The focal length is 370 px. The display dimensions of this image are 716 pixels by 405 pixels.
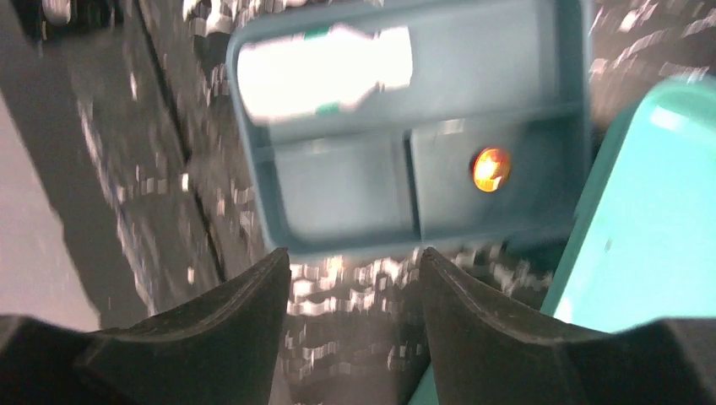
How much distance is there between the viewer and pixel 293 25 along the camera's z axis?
226 mm

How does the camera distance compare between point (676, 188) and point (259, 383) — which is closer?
point (259, 383)

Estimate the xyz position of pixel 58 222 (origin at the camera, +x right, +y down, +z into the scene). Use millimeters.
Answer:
(-241, 13, 291)

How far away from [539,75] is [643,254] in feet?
0.412

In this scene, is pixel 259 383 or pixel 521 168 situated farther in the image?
pixel 521 168

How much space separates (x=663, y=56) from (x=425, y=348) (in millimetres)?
260

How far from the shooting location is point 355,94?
0.220 metres

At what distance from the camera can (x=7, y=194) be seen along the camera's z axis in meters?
0.288

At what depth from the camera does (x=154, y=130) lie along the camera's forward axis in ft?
0.893

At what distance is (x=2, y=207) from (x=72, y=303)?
94mm

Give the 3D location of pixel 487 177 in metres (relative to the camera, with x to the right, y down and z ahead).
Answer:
(0.089, -0.020, 0.252)

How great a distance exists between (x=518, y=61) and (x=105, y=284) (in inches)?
14.15

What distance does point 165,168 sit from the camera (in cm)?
27.8

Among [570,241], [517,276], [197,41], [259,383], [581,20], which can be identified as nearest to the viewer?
[259,383]

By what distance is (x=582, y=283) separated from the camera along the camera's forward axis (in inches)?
6.41

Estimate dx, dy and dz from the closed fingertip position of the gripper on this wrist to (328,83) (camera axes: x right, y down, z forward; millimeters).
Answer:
(-16, -91, 65)

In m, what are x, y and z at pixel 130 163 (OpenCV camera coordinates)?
(-0.175, -0.033, 0.278)

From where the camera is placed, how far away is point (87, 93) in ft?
0.872

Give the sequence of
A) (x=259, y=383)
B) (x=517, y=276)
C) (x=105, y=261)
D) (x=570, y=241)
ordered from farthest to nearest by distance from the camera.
(x=105, y=261), (x=517, y=276), (x=570, y=241), (x=259, y=383)

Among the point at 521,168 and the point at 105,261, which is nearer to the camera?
the point at 521,168

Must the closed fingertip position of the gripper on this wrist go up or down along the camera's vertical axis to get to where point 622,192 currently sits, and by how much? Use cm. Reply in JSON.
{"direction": "up", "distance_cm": 2.5}

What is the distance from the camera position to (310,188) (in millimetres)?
269

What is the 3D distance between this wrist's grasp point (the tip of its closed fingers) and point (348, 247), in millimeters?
129

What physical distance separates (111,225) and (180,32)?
0.159 metres

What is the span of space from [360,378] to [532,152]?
0.735 feet

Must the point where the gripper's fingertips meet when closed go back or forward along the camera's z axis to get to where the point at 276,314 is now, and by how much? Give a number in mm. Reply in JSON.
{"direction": "back", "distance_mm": 29}

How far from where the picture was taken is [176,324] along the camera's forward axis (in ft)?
0.229
